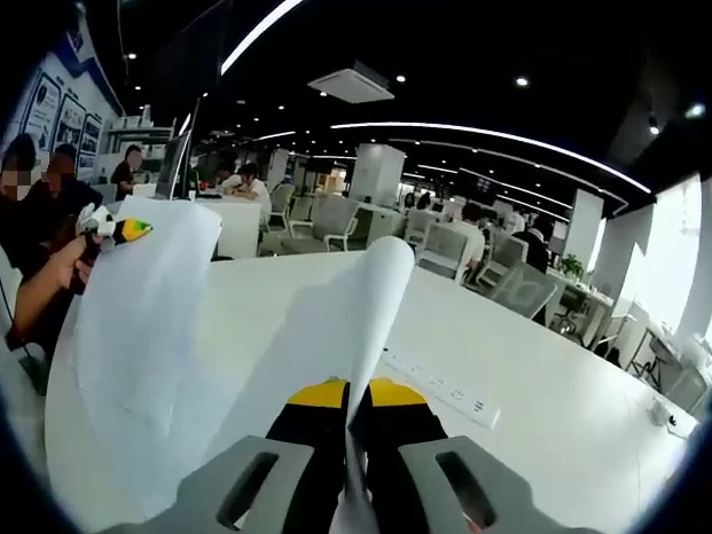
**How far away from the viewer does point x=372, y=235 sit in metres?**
3.79 m

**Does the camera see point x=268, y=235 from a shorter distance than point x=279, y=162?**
yes

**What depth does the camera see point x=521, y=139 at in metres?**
2.83 m

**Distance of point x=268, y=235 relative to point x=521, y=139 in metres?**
4.05 m

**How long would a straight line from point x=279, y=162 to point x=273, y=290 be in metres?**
5.67 m

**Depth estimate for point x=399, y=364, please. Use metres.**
0.38 m

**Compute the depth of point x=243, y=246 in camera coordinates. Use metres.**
2.04 m

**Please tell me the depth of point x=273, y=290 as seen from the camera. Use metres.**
0.55 m

